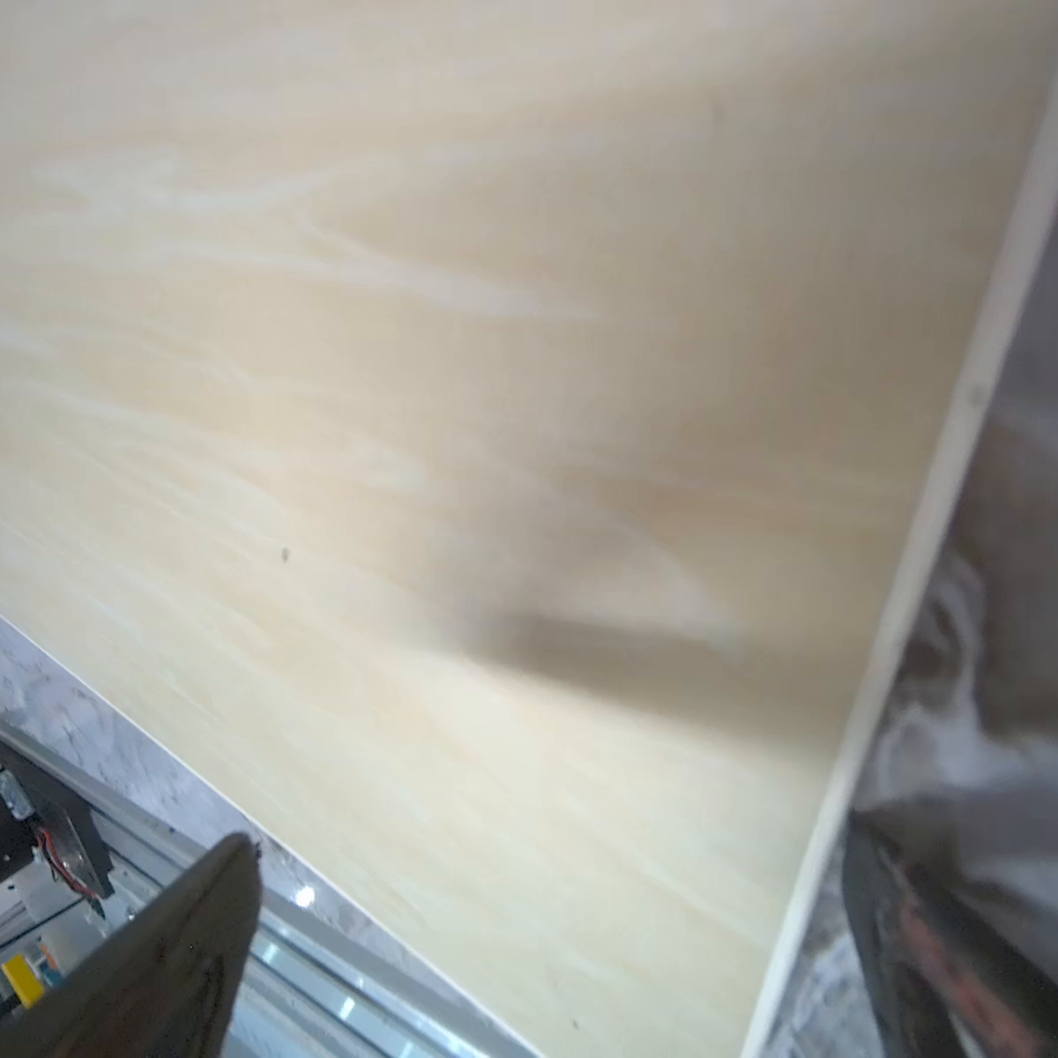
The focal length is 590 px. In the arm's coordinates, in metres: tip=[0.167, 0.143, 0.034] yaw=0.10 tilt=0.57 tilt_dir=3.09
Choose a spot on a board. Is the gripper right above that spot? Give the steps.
Board: pixel (410, 354)
Going straight down, the gripper lands at: (625, 765)
Offset right in the image ≈ -0.040 m
Offset up in the image ≈ 0.069 m
Image right, in the arm's axes = (cos(yaw), sin(yaw)) = (cos(0.10), sin(0.10)) = (0.995, 0.100)
Image up, in the arm's axes = (-sin(yaw), cos(yaw)) = (-0.100, 0.995)
Move = offset right × image right + offset up × image up = -0.040 × (0.995, 0.100) + 0.069 × (-0.100, 0.995) = (-0.047, 0.065) m
New position = tip + move = (0.167, 0.143) + (-0.047, 0.065) = (0.120, 0.208) m
Length of the move = √((-0.047)² + 0.065²) = 0.080 m
Lined up (within 0.02 m)? 0.080 ≥ 0.02, so no
